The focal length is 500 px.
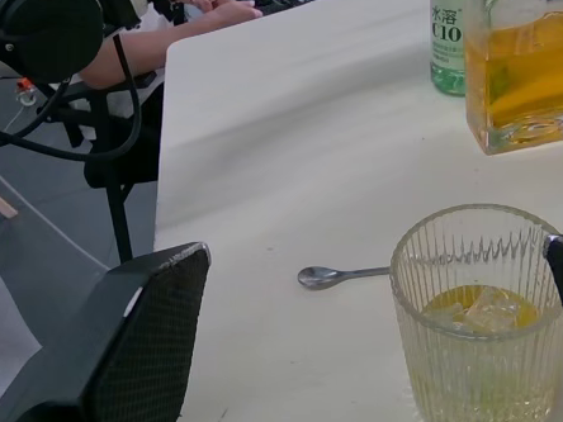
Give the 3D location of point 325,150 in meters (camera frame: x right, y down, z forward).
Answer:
(0.037, -0.050, 0.413)

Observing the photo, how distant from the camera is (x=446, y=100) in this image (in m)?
0.425

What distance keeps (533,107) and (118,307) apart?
0.343 metres

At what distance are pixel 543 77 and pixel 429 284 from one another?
19.9 centimetres

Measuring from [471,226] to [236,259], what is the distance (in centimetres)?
17.7

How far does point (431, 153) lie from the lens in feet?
1.237

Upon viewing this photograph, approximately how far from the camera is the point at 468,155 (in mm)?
366

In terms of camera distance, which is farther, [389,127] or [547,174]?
[389,127]

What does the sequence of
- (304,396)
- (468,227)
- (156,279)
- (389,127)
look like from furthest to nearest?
(389,127), (304,396), (468,227), (156,279)

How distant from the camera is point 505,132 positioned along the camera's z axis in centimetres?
34.9

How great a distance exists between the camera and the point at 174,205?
405 millimetres

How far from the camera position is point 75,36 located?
304 mm

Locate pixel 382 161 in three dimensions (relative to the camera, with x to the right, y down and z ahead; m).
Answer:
(0.079, -0.038, 0.385)

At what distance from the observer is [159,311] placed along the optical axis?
76 mm

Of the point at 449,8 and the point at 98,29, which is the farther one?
the point at 449,8

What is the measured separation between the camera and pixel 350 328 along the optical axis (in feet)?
0.909

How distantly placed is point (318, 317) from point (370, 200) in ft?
0.340
